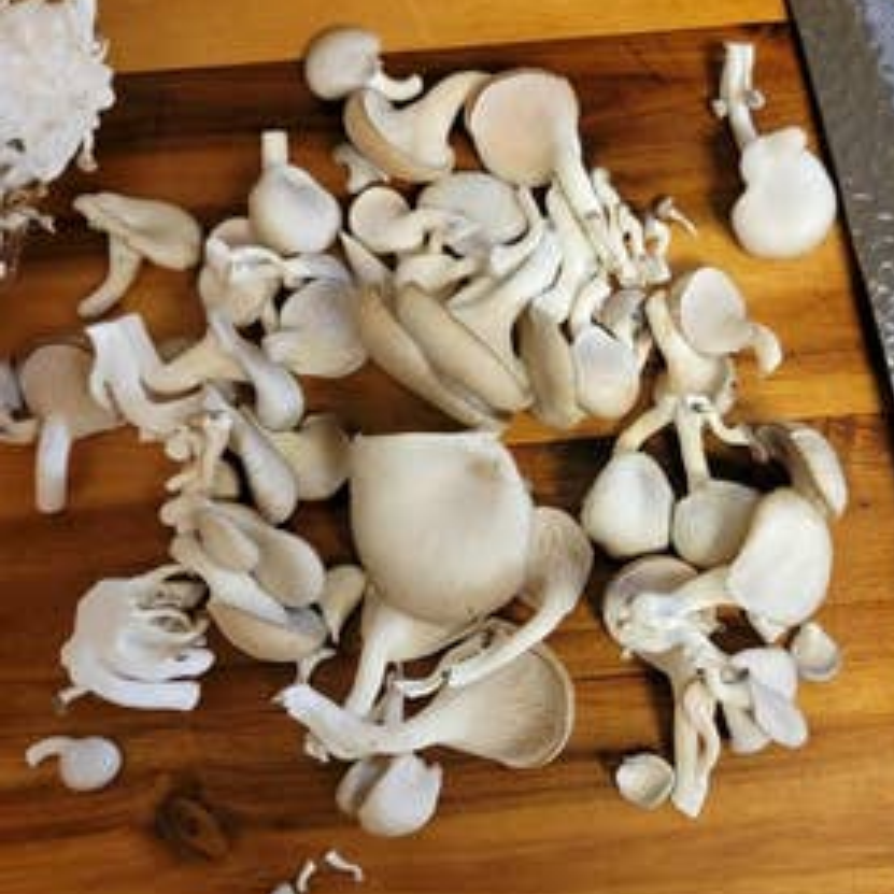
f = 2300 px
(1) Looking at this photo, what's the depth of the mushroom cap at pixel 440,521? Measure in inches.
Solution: 24 in
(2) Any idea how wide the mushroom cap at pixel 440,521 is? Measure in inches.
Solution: 2 in
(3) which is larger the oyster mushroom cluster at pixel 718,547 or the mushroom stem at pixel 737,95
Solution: the oyster mushroom cluster
